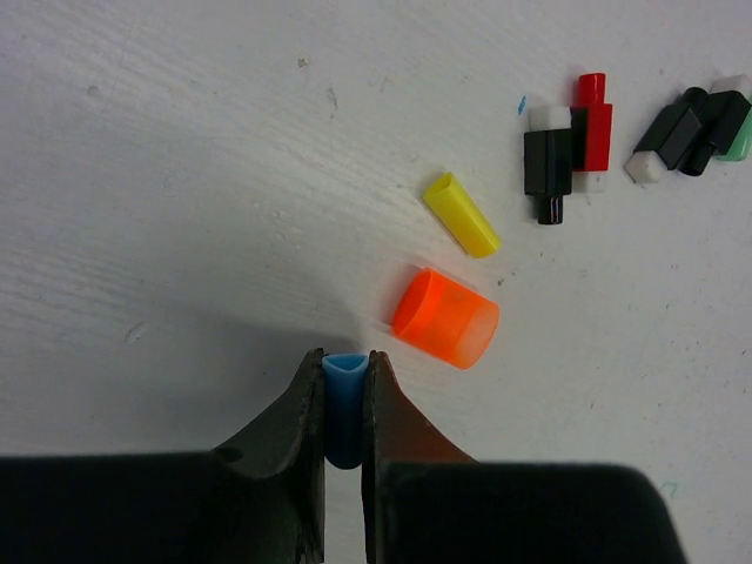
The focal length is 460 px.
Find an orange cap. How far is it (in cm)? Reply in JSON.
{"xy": [442, 317], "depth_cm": 15.0}
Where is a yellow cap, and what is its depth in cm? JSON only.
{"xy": [448, 199], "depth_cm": 14.7}
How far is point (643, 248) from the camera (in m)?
0.194
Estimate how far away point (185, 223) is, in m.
0.130
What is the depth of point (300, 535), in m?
0.079
